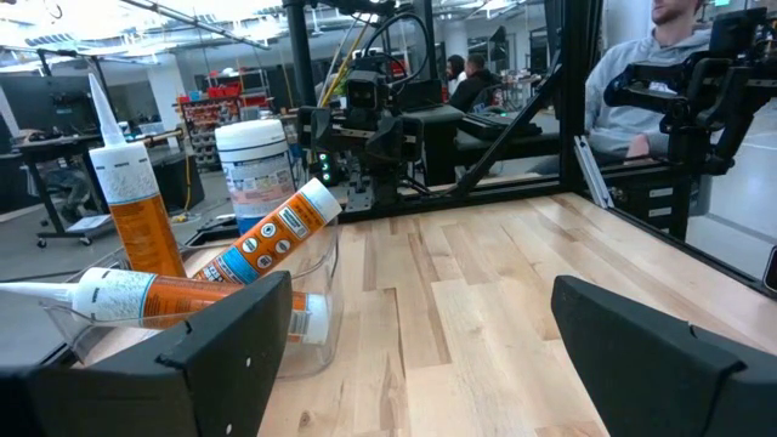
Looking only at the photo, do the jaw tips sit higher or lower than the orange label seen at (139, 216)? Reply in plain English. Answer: The jaw tips are lower in the photo.
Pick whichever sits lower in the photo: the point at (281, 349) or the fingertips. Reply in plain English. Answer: In the photo, the point at (281, 349) appears lower than the fingertips.
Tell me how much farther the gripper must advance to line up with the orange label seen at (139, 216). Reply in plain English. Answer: About 11 in along the axis.
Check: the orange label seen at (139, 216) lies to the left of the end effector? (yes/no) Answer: Yes
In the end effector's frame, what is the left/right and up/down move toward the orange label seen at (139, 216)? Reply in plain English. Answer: It's 10 in left and 3 in down in the gripper's frame.
